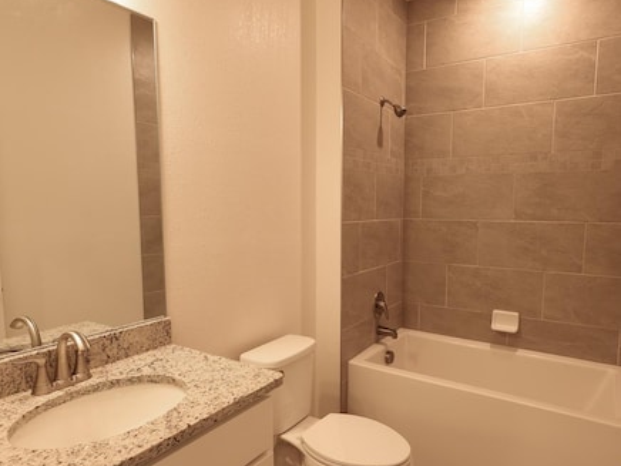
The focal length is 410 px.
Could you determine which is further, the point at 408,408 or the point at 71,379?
the point at 408,408

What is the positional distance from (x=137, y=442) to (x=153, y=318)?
0.64 meters

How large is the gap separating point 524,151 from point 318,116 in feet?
4.04

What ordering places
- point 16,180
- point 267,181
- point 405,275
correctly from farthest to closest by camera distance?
point 405,275 > point 267,181 > point 16,180

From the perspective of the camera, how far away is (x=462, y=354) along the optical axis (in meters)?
2.54

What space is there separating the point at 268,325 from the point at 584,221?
1807 mm

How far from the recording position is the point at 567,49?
218cm

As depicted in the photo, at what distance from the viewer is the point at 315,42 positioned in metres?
2.12

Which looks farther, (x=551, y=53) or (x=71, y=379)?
(x=551, y=53)

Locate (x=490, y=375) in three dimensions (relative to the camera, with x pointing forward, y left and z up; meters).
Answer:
(2.43, -1.12, -0.89)

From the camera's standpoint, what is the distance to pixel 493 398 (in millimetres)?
1836

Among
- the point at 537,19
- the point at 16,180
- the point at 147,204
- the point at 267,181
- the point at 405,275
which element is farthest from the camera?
the point at 405,275

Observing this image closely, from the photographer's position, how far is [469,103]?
2486 millimetres

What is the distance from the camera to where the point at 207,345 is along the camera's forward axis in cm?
166

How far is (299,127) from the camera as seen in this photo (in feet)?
6.83

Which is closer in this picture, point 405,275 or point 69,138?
point 69,138

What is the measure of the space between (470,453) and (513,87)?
201 cm

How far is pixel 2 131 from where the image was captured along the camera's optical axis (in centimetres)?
117

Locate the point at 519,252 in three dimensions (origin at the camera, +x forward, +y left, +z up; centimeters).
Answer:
(237, -126, -12)

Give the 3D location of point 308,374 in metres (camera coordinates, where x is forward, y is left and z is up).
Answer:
(1.89, 0.00, -0.66)

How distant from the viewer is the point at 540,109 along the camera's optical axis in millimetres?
2264

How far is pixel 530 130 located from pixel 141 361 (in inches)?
90.0

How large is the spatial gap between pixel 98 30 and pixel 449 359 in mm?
2464
